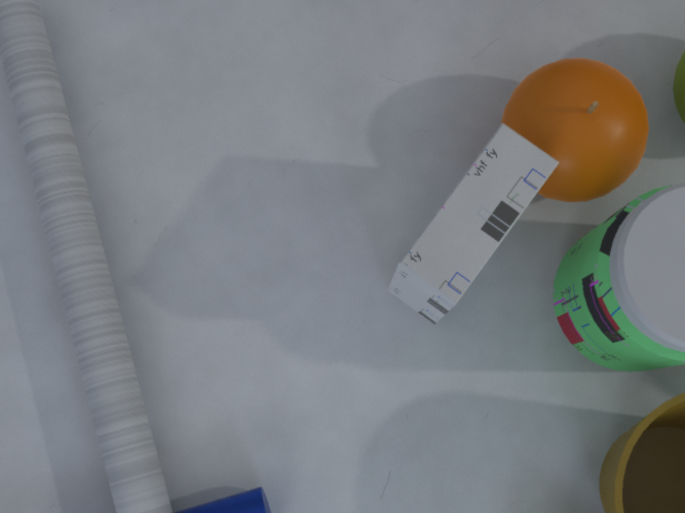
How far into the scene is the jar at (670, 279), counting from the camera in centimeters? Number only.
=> 38.9
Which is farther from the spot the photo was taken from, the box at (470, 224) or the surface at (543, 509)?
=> surface at (543, 509)
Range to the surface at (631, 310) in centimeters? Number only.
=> 39.1
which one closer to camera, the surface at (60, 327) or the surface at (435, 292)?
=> surface at (435, 292)
